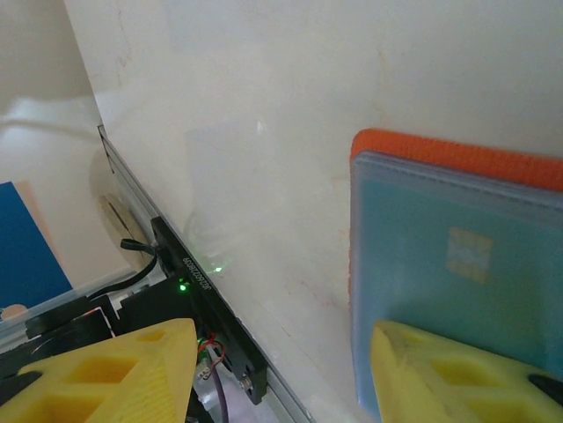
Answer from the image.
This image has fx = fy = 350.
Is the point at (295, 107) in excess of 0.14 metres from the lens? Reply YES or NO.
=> NO.
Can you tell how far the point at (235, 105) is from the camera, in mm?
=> The camera is 139 millimetres from the point at (235, 105).
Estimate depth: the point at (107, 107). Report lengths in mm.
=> I'd estimate 369 millimetres.
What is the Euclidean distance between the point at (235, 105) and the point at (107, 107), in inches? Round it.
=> Best guess: 12 inches.
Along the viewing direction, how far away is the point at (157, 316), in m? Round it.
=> 0.28 metres, roughly.
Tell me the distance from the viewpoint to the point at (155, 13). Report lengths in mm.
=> That's 173 millimetres.
